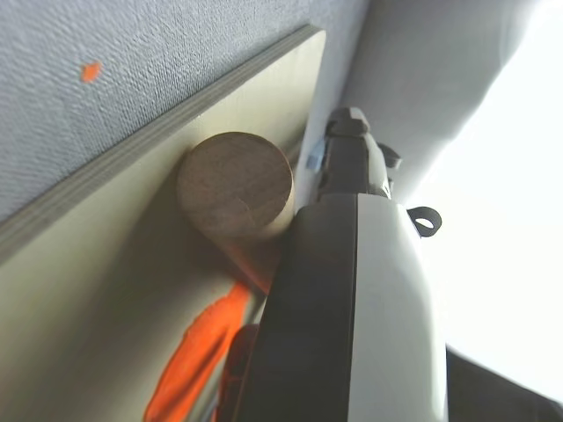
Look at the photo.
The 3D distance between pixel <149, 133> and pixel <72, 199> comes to 25 mm.
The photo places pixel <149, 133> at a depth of 76 mm.
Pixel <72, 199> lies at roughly 62 mm from the camera.
